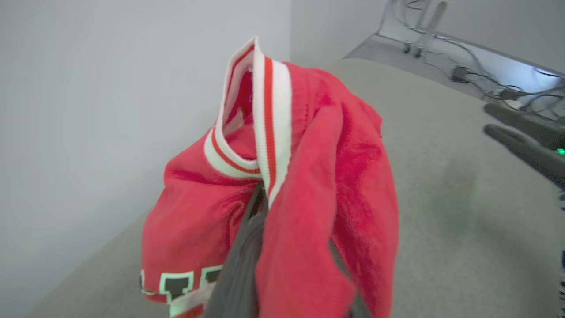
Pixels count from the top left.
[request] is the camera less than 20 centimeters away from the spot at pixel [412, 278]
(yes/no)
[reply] no
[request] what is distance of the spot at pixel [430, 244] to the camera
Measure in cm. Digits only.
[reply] 27.0
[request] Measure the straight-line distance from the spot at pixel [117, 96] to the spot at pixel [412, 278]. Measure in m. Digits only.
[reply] 0.444
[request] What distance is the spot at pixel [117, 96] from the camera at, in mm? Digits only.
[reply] 298
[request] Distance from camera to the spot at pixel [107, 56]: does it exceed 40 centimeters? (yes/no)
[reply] no
